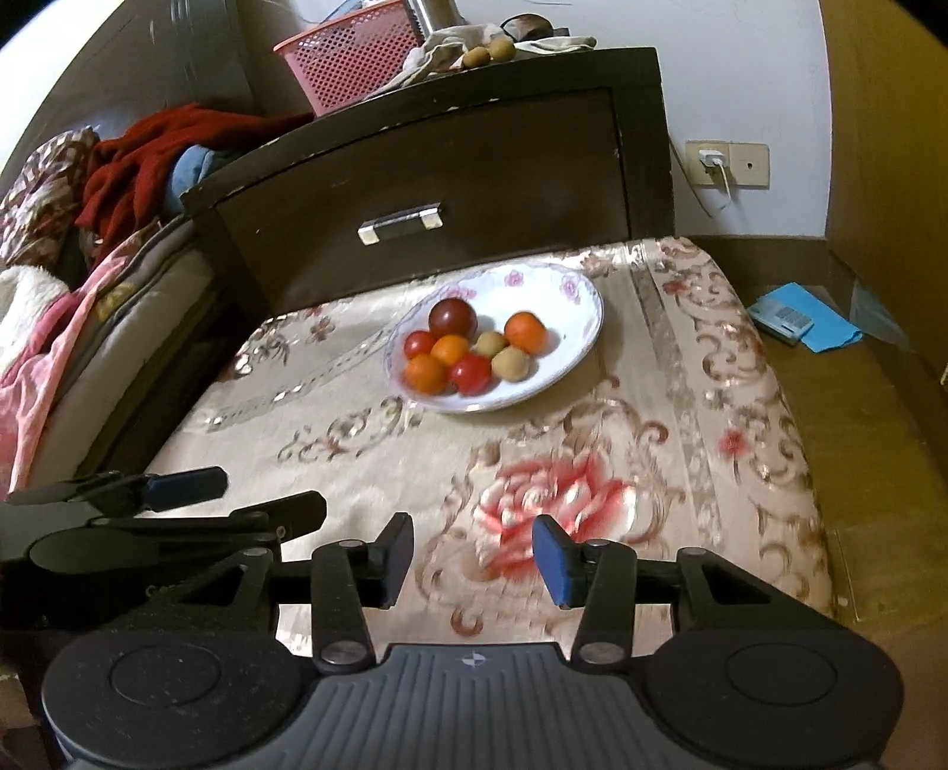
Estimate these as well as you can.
Camera-to-bright red tomato at 419,343 range? Answer: Approximately 34.3 centimetres.
I need the width of the dark red tomato at 472,375. Answer: 3.0 centimetres
Which is farther from the spot the photo was taken from, the dark red tomato at 472,375 or the shallow white ceramic plate? Answer: The more distant is the shallow white ceramic plate.
Report the depth value at the blue paper. Answer: About 59.6 centimetres.
